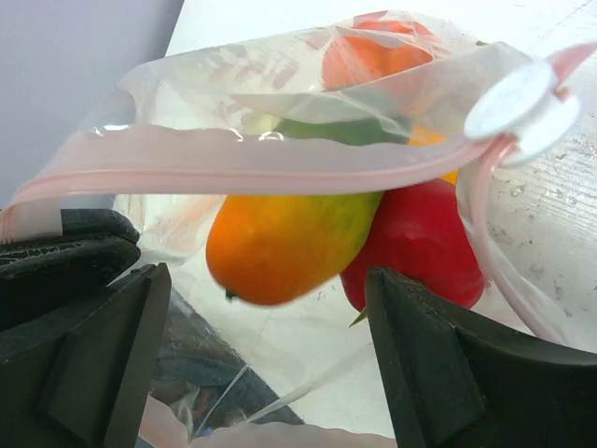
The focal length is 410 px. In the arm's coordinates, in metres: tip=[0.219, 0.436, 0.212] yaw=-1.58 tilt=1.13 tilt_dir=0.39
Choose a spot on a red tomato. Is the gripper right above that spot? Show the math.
Red tomato: at (418, 243)
Where the gripper would land: (438, 272)
Offset right in the picture: about 0.031 m (measured in the arm's xy plane; from this camera angle, the point appears left of the landing spot)
Offset up in the picture: about 0.013 m
Picture right, in the arm's axes = (cos(yaw), sin(yaw)) = (cos(-1.58), sin(-1.58)) = (-0.009, -1.000)
Picture up, in the arm's axes = (-sin(yaw), cos(yaw)) = (1.000, -0.009)
Move = offset right * picture right + offset up * picture up = 0.031 * (-0.009, -1.000) + 0.013 * (1.000, -0.009) = (0.013, -0.031) m
New position = tip + move = (0.219, 0.436) + (0.013, -0.031) = (0.232, 0.405) m
Distance to move = sqrt(0.013^2 + (-0.031)^2) = 0.034 m
Lined up (within 0.02 m)? 0.034 >= 0.02, so no
